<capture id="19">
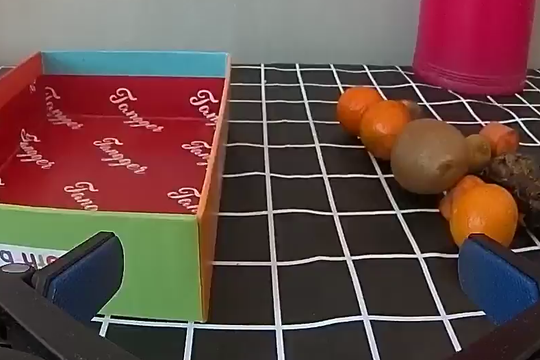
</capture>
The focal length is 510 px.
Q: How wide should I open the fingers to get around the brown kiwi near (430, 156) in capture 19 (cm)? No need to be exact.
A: 5 cm
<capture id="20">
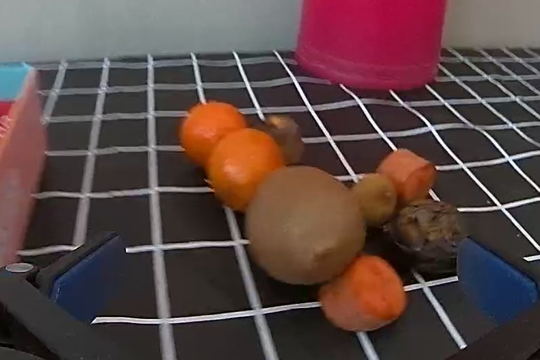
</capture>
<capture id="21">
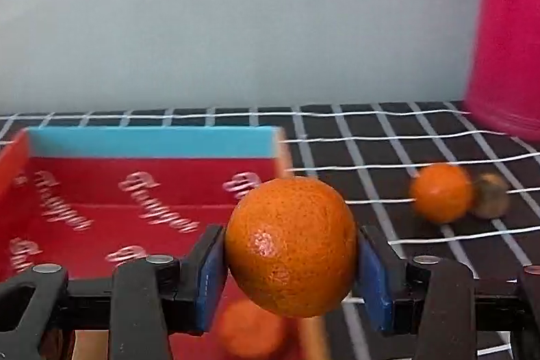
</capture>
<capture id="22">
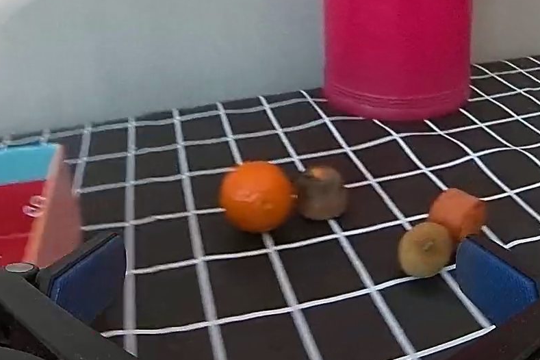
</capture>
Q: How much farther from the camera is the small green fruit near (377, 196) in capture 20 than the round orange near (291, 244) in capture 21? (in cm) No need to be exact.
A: 13 cm
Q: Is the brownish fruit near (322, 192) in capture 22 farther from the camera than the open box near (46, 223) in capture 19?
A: Yes
